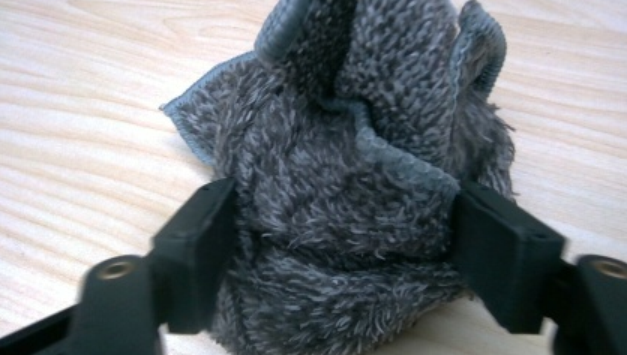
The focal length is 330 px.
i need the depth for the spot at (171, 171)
About 146 millimetres.
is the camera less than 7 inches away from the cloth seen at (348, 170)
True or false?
True.
